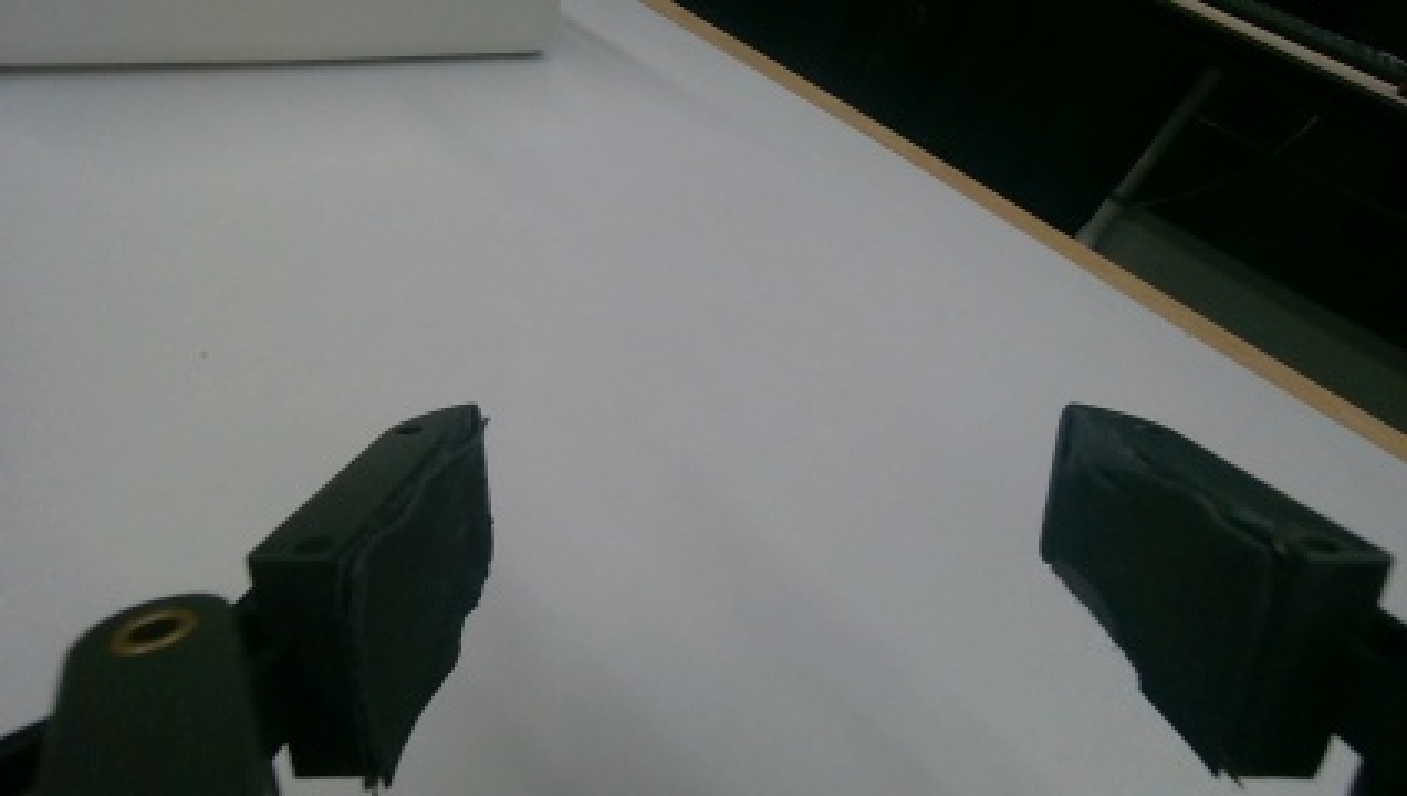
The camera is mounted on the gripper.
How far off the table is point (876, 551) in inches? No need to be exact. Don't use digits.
Zero inches.
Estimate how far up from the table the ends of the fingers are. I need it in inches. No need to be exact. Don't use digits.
Three inches.
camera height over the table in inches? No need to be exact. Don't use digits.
Six inches.
